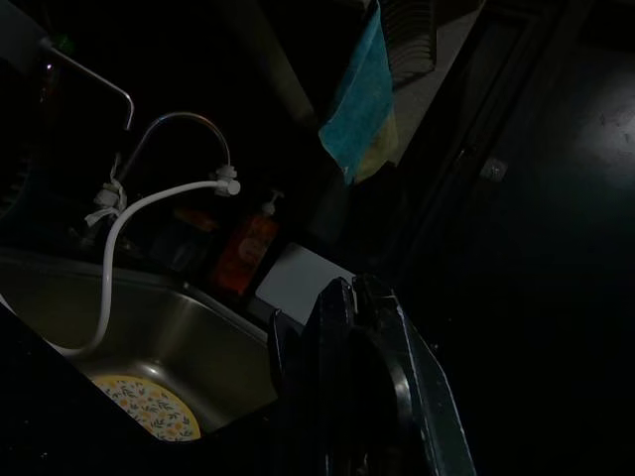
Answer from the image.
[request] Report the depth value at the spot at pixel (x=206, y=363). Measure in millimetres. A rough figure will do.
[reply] Around 820 mm.
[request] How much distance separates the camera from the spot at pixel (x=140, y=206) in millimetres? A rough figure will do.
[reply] Around 582 mm.
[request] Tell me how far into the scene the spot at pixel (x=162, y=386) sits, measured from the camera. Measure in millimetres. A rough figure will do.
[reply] Around 782 mm.
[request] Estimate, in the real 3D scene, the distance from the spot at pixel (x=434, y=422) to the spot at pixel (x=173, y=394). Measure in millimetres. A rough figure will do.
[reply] Around 807 mm.
